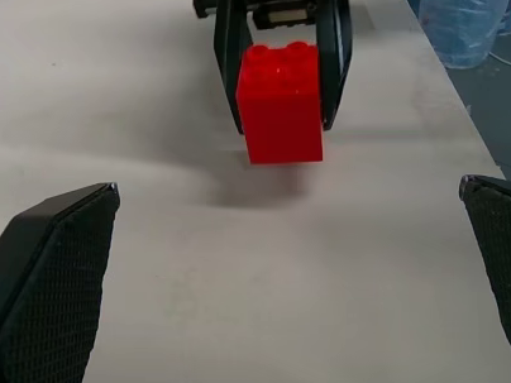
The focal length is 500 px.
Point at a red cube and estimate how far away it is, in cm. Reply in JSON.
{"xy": [281, 101], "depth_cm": 18.5}
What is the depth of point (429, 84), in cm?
27.5
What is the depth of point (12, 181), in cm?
23.8
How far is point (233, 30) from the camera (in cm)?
22.5
